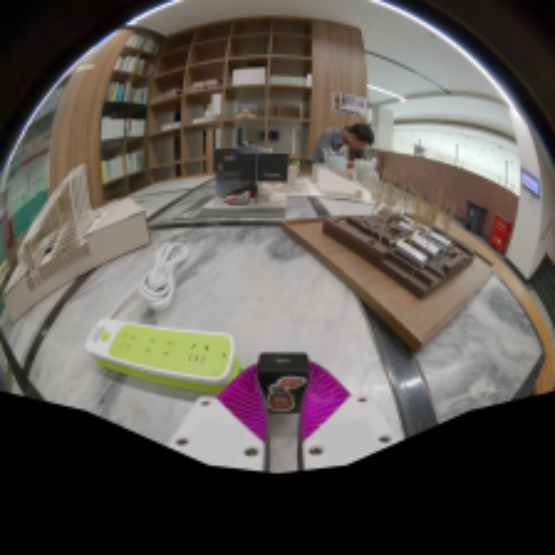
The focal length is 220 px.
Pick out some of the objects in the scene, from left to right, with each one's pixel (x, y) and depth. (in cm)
green white power strip: [199, 360], 18.7 cm
wooden board: [415, 320], 26.9 cm
brown architectural model: [422, 258], 34.9 cm

